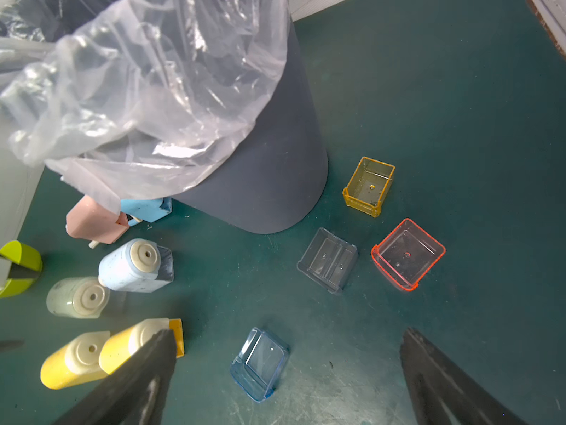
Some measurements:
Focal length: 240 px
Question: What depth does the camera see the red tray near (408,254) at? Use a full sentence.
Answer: The z-distance from the camera to the red tray near (408,254) is 28.4 cm.

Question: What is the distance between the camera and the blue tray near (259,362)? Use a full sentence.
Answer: Relative to the camera, the blue tray near (259,362) sits at a depth of 30.8 cm.

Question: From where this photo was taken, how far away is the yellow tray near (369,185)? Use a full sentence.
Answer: The yellow tray near (369,185) appears at a camera distance of 31.8 cm.

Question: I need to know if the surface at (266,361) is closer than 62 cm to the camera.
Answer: yes

